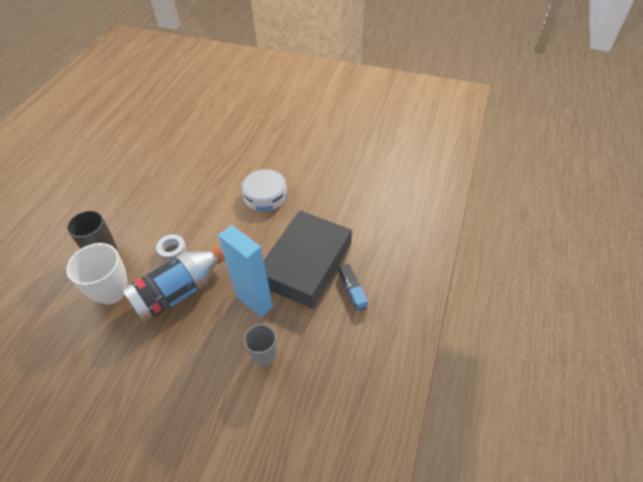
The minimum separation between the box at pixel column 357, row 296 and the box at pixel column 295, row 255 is 8 mm.
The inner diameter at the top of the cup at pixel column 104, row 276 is 74 mm.
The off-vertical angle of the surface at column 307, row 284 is 89 degrees.
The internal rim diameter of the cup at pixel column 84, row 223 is 57 mm.
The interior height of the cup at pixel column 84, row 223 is 76 mm.
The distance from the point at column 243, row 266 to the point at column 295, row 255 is 137 mm.
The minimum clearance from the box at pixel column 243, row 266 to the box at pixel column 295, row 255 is 13 mm.
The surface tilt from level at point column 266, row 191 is 2 degrees.
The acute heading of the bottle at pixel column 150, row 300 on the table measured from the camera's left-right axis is 40 degrees.
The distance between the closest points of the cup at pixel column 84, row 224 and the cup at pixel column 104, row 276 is 27 mm.
